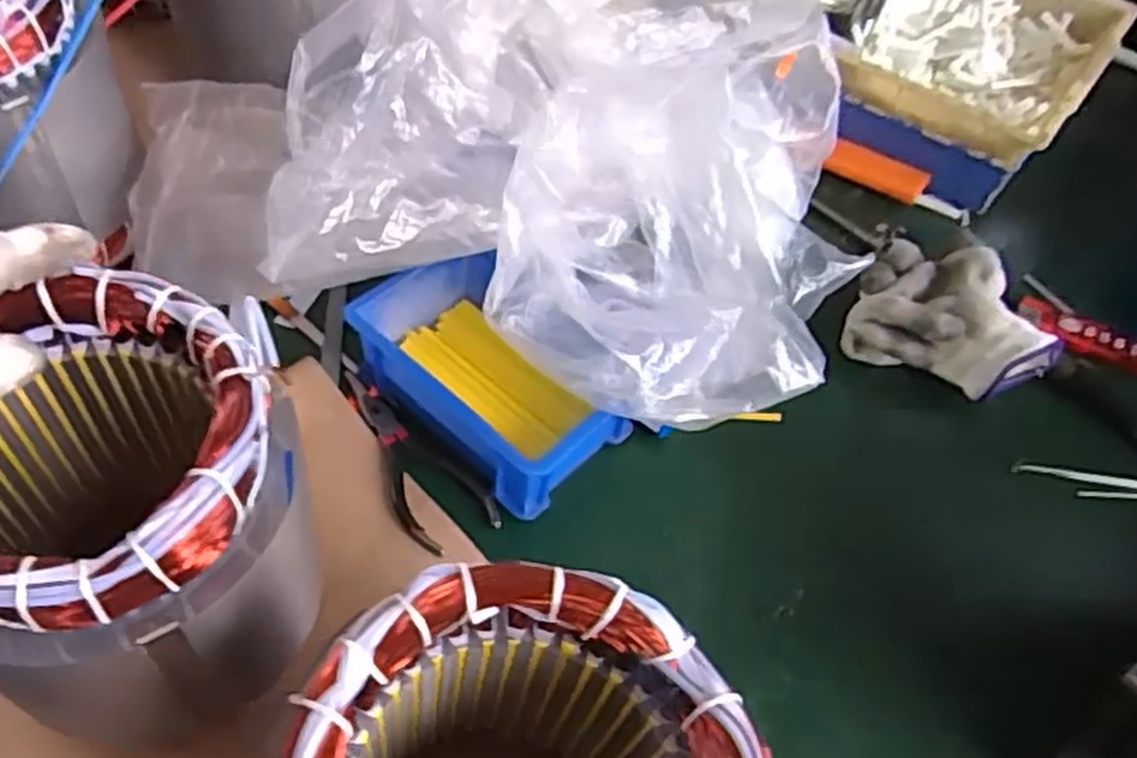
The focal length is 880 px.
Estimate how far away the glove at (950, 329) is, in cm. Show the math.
Opposite edges: (839, 342), (1059, 343)
Real size ≈ 12.9 cm
Size in the image = √((1059 - 839)² + (343 - 342)²) = 220 px
Depth = focal length · real size / size in the image = 880 · 12.9 / 220 = 51.6 cm
